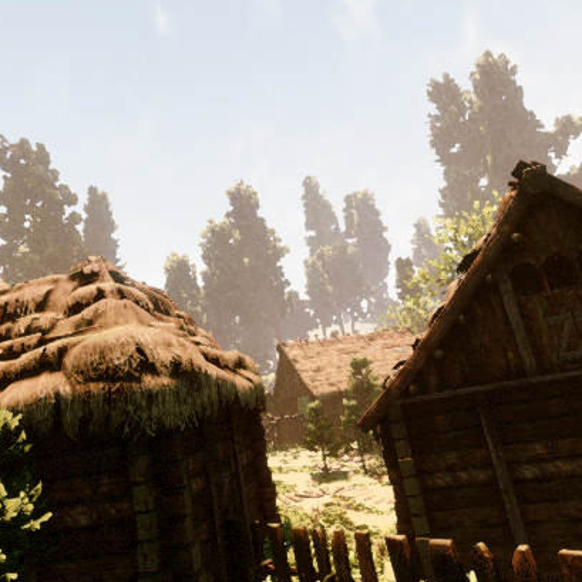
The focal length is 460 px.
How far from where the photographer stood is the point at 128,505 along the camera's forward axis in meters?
6.27

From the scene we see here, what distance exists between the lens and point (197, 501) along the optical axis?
7.37 m

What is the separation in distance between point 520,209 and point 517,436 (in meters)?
4.62

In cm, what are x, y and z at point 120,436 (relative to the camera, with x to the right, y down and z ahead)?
(-254, 215, 650)

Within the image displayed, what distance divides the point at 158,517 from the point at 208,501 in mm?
2015

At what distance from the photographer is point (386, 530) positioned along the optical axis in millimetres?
11815

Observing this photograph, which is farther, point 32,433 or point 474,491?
point 474,491

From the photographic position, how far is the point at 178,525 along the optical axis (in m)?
6.12

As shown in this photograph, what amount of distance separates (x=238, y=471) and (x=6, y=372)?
5246mm

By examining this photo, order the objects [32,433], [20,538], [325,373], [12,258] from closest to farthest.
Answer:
[20,538] < [32,433] < [325,373] < [12,258]

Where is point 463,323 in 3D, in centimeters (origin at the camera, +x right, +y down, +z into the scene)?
(355, 71, 993)

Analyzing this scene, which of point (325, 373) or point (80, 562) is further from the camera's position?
point (325, 373)

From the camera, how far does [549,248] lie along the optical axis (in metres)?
10.2

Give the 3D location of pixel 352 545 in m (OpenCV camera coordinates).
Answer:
(1.36, 5.92, 10.71)

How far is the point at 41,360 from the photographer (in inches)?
263

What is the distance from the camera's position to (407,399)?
32.9ft

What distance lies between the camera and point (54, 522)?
635 centimetres

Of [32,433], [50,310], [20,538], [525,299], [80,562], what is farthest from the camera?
[525,299]

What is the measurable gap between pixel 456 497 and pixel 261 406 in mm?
5263

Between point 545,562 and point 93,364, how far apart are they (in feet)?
29.4

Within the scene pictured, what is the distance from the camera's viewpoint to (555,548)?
895cm

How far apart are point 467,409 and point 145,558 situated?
22.6 feet

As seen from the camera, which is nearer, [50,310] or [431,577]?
[50,310]
